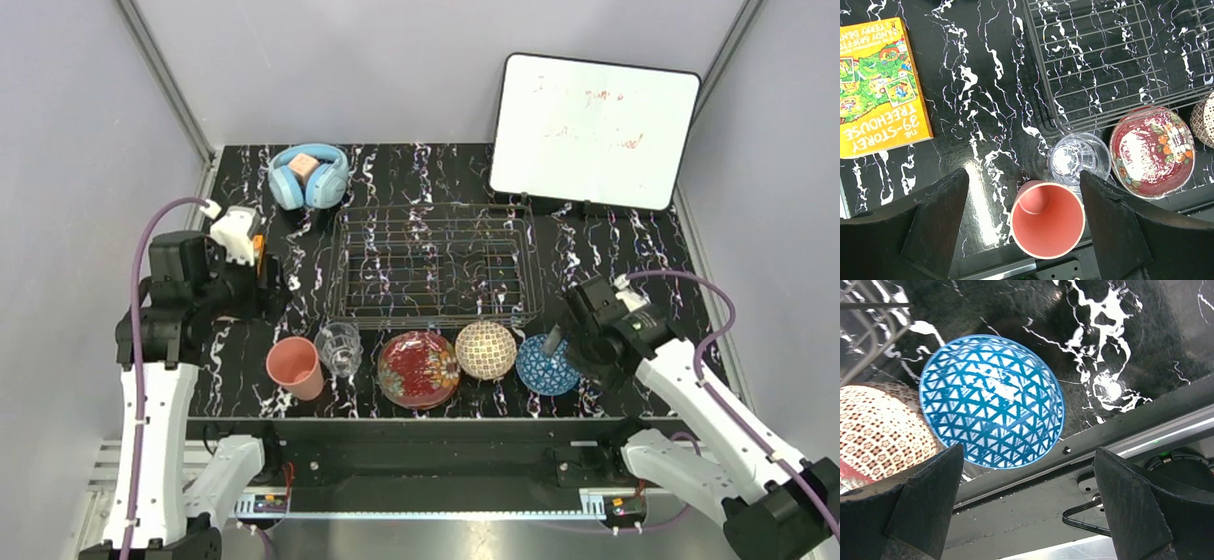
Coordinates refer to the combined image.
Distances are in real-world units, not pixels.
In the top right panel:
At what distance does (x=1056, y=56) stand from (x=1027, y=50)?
53 millimetres

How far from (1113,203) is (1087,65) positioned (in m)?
0.358

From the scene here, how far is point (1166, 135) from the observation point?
1.301 feet

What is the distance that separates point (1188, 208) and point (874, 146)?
546mm

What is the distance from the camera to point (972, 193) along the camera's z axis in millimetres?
379

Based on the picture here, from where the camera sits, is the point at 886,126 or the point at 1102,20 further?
the point at 1102,20

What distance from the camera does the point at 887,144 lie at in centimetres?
34.6

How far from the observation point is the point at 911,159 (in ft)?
1.220

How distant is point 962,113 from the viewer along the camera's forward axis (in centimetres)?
38.2

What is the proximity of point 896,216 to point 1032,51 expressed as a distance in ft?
1.237

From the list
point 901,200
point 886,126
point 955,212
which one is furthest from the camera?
point 886,126

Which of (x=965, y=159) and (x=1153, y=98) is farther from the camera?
(x=1153, y=98)

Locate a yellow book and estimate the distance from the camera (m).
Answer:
(878, 87), 0.348 m

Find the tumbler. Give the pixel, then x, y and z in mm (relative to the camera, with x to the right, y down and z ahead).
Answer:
[1078, 158], at (88, 28, 396)

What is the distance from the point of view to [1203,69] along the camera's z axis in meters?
0.423

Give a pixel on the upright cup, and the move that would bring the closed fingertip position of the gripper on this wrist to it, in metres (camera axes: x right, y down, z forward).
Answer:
(1047, 221), offset (0.031, 0.097, 0.185)

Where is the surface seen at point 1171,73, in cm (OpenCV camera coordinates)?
(26.6, -12.8, 41.7)

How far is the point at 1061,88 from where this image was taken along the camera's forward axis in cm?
39.8

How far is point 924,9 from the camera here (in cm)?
38.2

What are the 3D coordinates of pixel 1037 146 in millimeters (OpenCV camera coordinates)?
(16, 8, 391)
